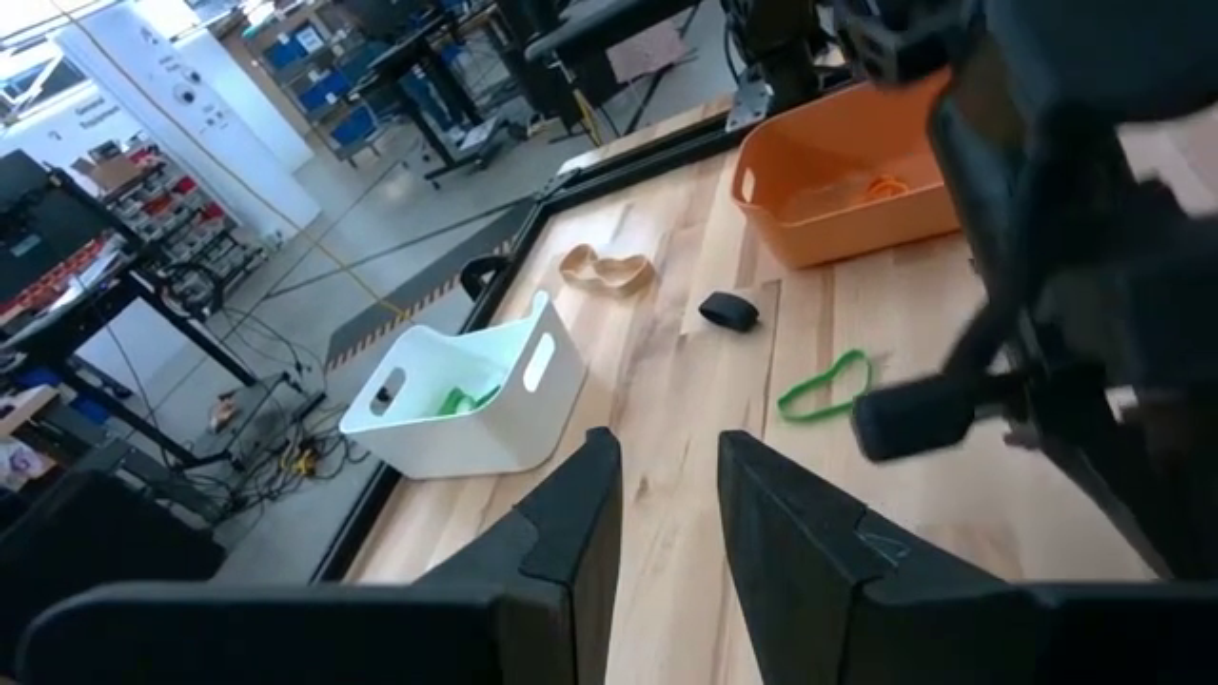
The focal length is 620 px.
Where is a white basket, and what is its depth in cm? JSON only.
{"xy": [522, 436], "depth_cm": 47.6}
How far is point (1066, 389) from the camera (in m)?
0.210
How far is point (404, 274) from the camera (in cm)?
376.0
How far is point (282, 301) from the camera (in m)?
4.635
